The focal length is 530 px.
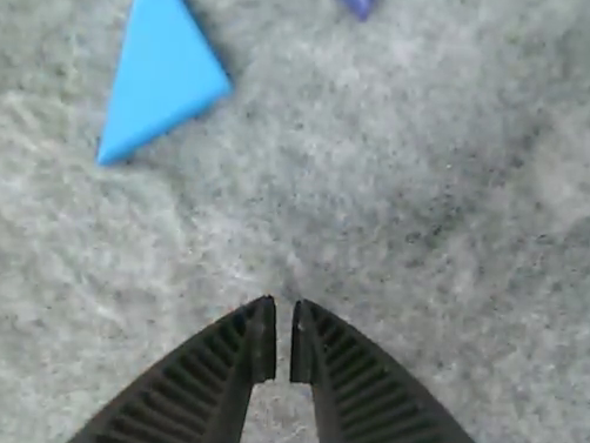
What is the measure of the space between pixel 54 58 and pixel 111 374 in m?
0.078

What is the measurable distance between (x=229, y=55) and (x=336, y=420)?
0.085 metres

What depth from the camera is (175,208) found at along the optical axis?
0.131 metres

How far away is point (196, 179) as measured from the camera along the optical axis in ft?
0.428

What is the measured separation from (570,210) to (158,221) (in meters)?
0.105

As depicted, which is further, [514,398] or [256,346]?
[514,398]

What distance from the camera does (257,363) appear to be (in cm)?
11.4

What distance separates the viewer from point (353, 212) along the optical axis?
13.3 cm

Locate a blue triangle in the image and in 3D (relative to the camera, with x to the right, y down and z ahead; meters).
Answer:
[158, 62], at (-0.030, -0.035, 0.119)

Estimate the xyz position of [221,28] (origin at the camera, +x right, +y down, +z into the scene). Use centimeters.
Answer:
(-1.7, -4.5, 12.7)

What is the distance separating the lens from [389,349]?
5.45 inches

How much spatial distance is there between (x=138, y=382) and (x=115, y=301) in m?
0.041

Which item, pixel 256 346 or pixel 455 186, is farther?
pixel 455 186

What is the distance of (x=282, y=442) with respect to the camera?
13.9 cm

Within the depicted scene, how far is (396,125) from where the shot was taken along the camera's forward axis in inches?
5.16

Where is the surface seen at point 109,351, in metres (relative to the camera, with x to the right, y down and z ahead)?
(-0.047, 0.033, 0.135)

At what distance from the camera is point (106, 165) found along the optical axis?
12.8 cm
